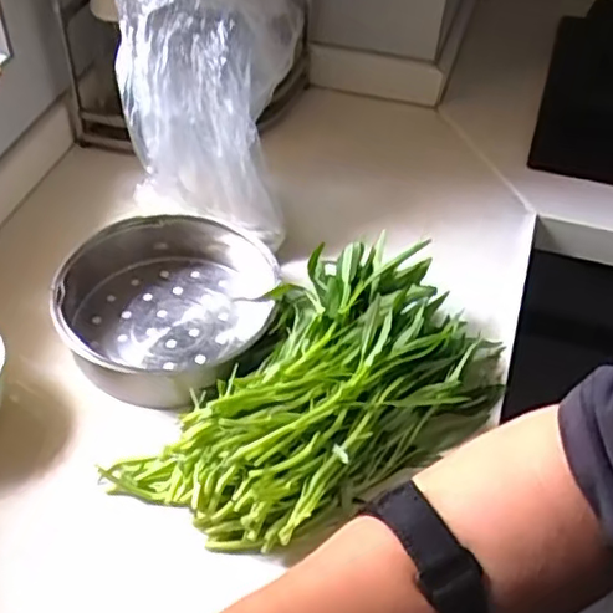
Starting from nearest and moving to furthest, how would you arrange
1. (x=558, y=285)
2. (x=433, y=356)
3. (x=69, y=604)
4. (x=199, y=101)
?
(x=69, y=604)
(x=433, y=356)
(x=199, y=101)
(x=558, y=285)

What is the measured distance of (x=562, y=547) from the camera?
332mm

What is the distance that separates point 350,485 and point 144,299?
306 mm

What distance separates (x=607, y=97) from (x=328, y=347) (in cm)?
62.4

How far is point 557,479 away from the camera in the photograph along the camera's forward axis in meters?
0.338

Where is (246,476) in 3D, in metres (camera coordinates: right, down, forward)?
(-0.046, 0.131, 0.568)

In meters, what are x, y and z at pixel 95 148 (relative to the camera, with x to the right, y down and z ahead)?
(-0.265, -0.197, 0.932)

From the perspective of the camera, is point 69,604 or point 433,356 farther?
point 433,356

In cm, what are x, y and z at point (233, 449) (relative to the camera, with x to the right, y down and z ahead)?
(-5.7, 11.1, 57.2)

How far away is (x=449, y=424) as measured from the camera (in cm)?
67.8

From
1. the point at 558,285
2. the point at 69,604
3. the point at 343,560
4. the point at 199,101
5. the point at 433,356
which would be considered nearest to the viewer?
the point at 343,560

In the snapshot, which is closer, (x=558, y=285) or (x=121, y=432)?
(x=121, y=432)

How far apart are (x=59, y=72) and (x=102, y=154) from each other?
10.5 cm

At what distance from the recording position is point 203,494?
22.15 inches

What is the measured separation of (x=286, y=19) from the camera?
800 millimetres

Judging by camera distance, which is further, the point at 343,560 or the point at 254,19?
the point at 254,19

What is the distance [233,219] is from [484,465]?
19.89 inches

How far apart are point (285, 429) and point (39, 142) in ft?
1.790

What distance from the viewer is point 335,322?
667 mm

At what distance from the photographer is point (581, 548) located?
33.6 cm

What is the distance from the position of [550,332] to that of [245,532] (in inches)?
22.37

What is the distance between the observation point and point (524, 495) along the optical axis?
0.337 metres

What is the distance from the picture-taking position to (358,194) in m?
1.011
